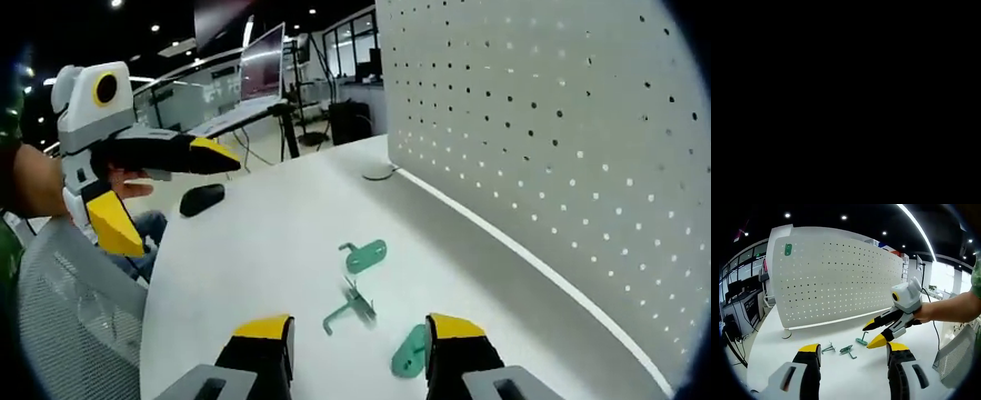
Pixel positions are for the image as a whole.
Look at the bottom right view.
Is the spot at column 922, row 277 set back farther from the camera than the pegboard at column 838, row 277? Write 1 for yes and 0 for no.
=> 1
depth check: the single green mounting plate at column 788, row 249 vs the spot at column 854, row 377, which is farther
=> the single green mounting plate at column 788, row 249
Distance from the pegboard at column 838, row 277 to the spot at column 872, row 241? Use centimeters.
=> 290 centimeters
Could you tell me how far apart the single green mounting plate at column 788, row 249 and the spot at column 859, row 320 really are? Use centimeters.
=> 43 centimeters
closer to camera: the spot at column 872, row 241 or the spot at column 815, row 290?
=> the spot at column 815, row 290
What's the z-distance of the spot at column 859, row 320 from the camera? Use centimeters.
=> 42 centimeters
